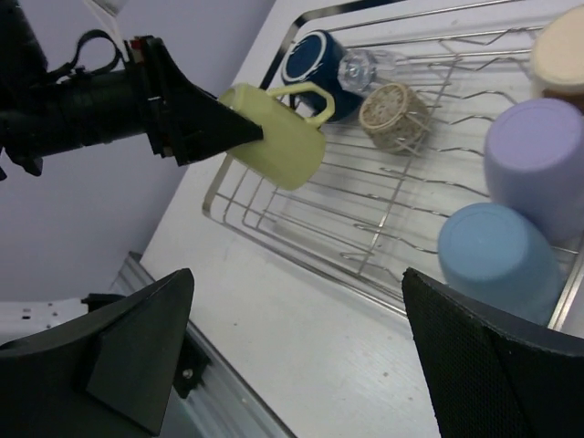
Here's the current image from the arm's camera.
Which of these is closer to the viewer: the point at (197, 181) or the point at (468, 35)? The point at (468, 35), I think.
Which of these is closer to the viewer: the point at (125, 252) or the point at (36, 83)? The point at (36, 83), I think.
Which of these is closer to the viewer: the point at (39, 106) or the point at (512, 411)? The point at (512, 411), I think.
Range to the point at (449, 119)? Roughly is fine. It's roughly 407 millimeters from the lens.
